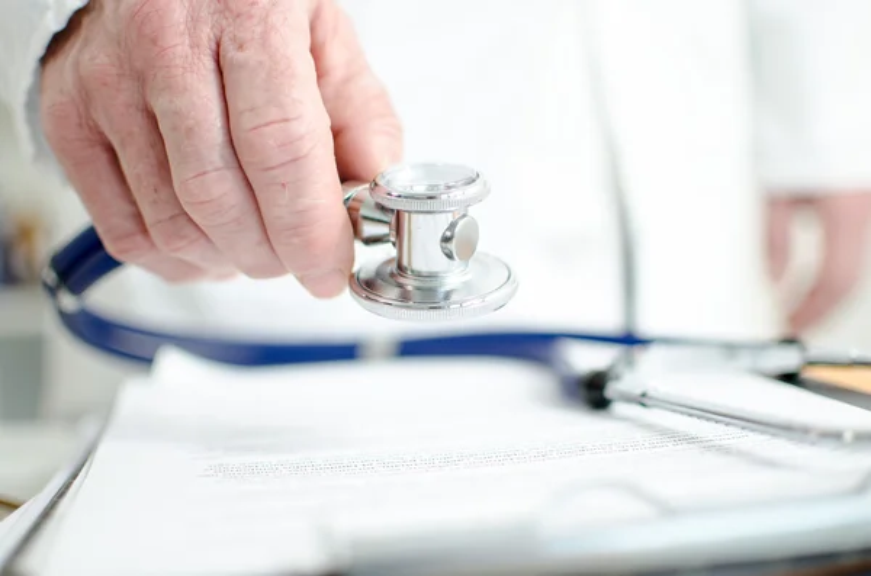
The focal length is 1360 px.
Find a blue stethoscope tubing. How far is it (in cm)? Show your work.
Position in the image: (147, 341)
Edges: (51, 298), (648, 341)
Span in pixels = √((648 - 51)² + (341 - 298)²) = 599 px
True span ≈ 18.8 cm
Distance = focal length × true span / span in pixels = 1360 × 18.8 / 599 = 42.7 cm
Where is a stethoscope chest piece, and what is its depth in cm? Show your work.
Position in the image: (427, 245)
Edges: (388, 170), (463, 318)
Span in pixels = √((463 - 388)² + (318 - 170)²) = 166 px
True span ≈ 4.1 cm
Distance = focal length × true span / span in pixels = 1360 × 4.1 / 166 = 33.6 cm
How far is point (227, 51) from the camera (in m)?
0.328
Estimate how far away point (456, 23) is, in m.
0.476
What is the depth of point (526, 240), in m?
0.502
